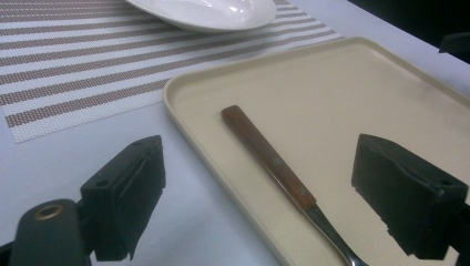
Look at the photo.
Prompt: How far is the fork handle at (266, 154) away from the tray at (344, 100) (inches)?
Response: 5.7 inches

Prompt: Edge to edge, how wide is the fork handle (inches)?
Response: 0.6 inches

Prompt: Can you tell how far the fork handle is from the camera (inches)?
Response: 7.3 inches

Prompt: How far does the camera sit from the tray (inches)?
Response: 10.8 inches

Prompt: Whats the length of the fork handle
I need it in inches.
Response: 4.0 inches

